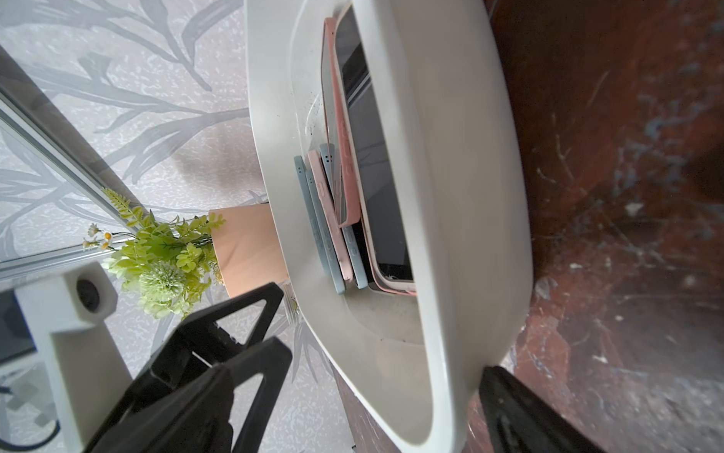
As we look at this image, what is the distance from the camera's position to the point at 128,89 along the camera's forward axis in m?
0.417

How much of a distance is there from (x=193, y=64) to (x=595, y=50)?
1.724ft

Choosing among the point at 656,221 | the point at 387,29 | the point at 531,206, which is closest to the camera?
the point at 387,29

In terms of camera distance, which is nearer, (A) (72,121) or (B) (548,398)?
(B) (548,398)

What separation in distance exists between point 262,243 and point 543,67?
505mm

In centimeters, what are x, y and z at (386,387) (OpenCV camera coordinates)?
(1.5, 9.2, 15.9)

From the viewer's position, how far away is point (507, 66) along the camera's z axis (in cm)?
11.7

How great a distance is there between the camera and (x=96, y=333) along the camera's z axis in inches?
5.78

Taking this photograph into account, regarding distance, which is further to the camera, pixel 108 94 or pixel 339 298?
pixel 108 94

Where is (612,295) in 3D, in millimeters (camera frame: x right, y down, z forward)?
(98, 25, 104)

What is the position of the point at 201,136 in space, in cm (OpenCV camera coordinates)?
(-34.8, -18.1, 55.2)

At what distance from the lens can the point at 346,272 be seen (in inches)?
10.59

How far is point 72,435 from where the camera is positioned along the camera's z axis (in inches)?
4.81

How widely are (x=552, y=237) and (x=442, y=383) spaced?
84 mm

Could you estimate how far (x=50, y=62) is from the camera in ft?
1.147

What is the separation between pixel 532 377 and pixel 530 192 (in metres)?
0.097

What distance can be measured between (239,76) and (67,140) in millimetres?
319

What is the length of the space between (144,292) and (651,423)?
22.28 inches

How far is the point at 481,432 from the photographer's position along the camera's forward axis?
0.196 m

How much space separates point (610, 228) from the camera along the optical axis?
9.9 centimetres

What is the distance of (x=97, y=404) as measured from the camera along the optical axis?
0.135 metres

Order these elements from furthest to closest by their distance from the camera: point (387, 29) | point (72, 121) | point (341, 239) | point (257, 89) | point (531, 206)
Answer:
point (72, 121), point (257, 89), point (341, 239), point (531, 206), point (387, 29)
